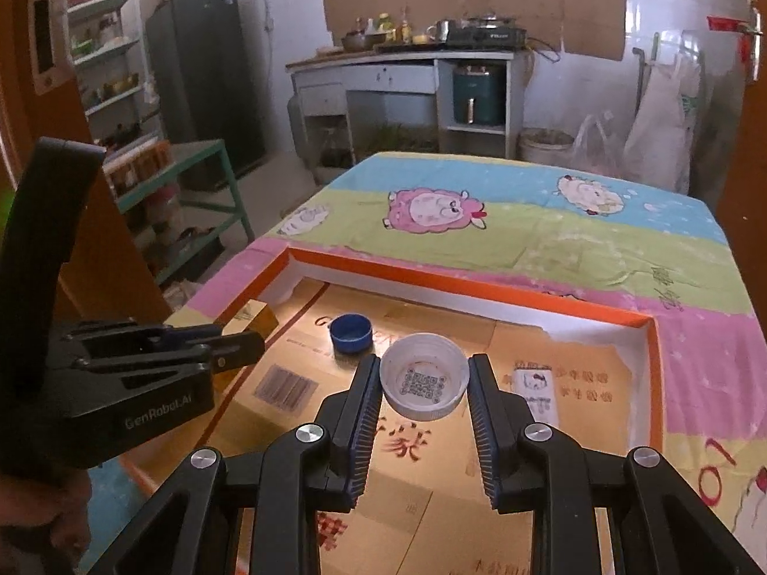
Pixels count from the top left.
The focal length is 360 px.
Edge to edge, the blue cap at 351,331 spans 3.0 centimeters.
The blue cap at 351,331 and the white cap at 425,370 differ in depth, and the closer of them is the white cap.
The real-world distance between the blue cap at 351,331 and the white cap at 425,370 is approximately 14.1 centimeters.
